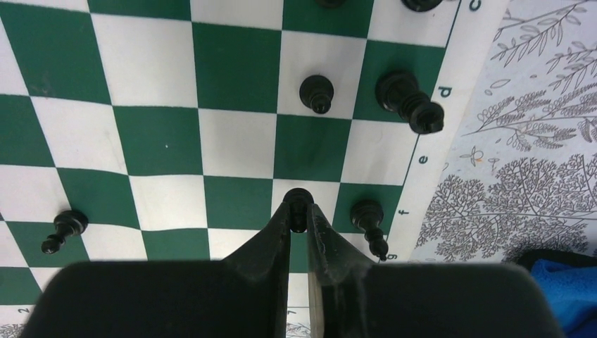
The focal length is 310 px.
1. Checking: how far is the surface at (95, 254) from my camera right now in m? Reply in plain English.
About 0.184 m from the camera.
2. How far is the surface at (422, 43) to the surface at (535, 189) in m? Reply in plain English.
Just about 0.122 m.
3. Is the camera more than 0.07 m away from the surface at (95, 129)? (Y/N)
Y
4. So how far away from us is the surface at (101, 125) in this picture in m? Reply in plain English.
Looks like 0.142 m.
5. I need to know which of the surface at (422, 43) and the surface at (44, 172) is farther from the camera. Reply in plain English.
The farther one is the surface at (44, 172).
6. What's the camera depth reading for the surface at (535, 189) in m? Reply in plain English.
0.183 m or so.
